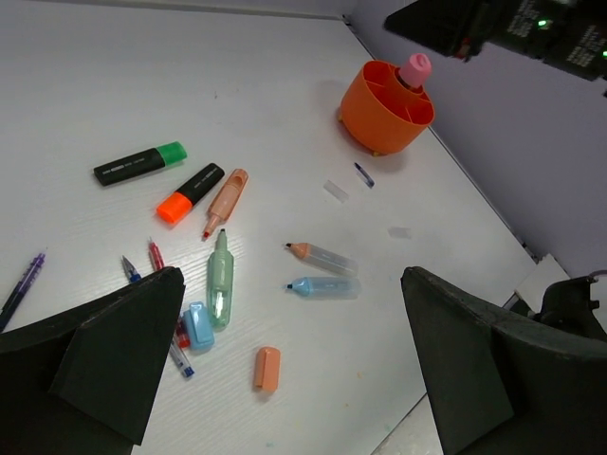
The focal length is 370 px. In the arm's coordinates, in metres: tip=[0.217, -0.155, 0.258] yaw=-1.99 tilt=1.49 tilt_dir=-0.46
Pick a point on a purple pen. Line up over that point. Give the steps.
Purple pen: at (24, 285)
Spot straight below the gripper: (180, 389)
Gap right in the picture ≈ -0.145 m
Gap up in the picture ≈ 0.070 m
Picture right, in the arm's axes = (cos(yaw), sin(yaw)) = (cos(-1.99), sin(-1.99)) = (-0.407, -0.913)
Picture up, in the arm's axes = (-sin(yaw), cos(yaw)) = (0.913, -0.407)
Move = gap right × picture right + gap up × picture up = -0.145 × (-0.407, -0.913) + 0.070 × (0.913, -0.407) = (0.123, 0.104) m
New position = tip + move = (0.217, -0.155) + (0.123, 0.104) = (0.340, -0.051) m
Length of the move = √(0.123² + 0.104²) = 0.161 m
Lined up already (within 0.02 m)? 0.161 ≥ 0.02, so no
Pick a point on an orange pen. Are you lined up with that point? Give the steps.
Orange pen: at (226, 201)
Spot straight below the gripper: (180, 389)
Gap right in the picture ≈ 0.015 m
Gap up in the picture ≈ 0.210 m
Picture right, in the arm's axes = (cos(yaw), sin(yaw)) = (cos(-1.99), sin(-1.99)) = (-0.407, -0.913)
Picture up, in the arm's axes = (-sin(yaw), cos(yaw)) = (0.913, -0.407)
Move = gap right × picture right + gap up × picture up = 0.015 × (-0.407, -0.913) + 0.210 × (0.913, -0.407) = (0.186, -0.099) m
New position = tip + move = (0.217, -0.155) + (0.186, -0.099) = (0.403, -0.254) m
Length of the move = √(0.186² + (-0.099)²) = 0.211 m
Lined up (within 0.02 m)? 0.211 ≥ 0.02, so no
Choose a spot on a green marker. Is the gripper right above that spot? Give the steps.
Green marker: at (220, 279)
Spot straight below the gripper: (180, 389)
Gap right in the picture ≈ 0.020 m
Gap up in the picture ≈ 0.110 m
Picture right, in the arm's axes = (cos(yaw), sin(yaw)) = (cos(-1.99), sin(-1.99)) = (-0.407, -0.913)
Picture up, in the arm's axes = (-sin(yaw), cos(yaw)) = (0.913, -0.407)
Move = gap right × picture right + gap up × picture up = 0.020 × (-0.407, -0.913) + 0.110 × (0.913, -0.407) = (0.092, -0.063) m
New position = tip + move = (0.217, -0.155) + (0.092, -0.063) = (0.309, -0.218) m
Length of the move = √(0.092² + (-0.063)²) = 0.112 m
Lined up (within 0.02 m)? 0.112 ≥ 0.02, so no
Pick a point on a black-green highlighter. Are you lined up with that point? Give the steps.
Black-green highlighter: at (140, 164)
Spot straight below the gripper: (180, 389)
Gap right in the picture ≈ -0.087 m
Gap up in the picture ≈ 0.227 m
Picture right, in the arm's axes = (cos(yaw), sin(yaw)) = (cos(-1.99), sin(-1.99)) = (-0.407, -0.913)
Picture up, in the arm's axes = (-sin(yaw), cos(yaw)) = (0.913, -0.407)
Move = gap right × picture right + gap up × picture up = -0.087 × (-0.407, -0.913) + 0.227 × (0.913, -0.407) = (0.243, -0.013) m
New position = tip + move = (0.217, -0.155) + (0.243, -0.013) = (0.460, -0.168) m
Length of the move = √(0.243² + (-0.013)²) = 0.243 m
Lined up (within 0.02 m)? 0.243 ≥ 0.02, so no
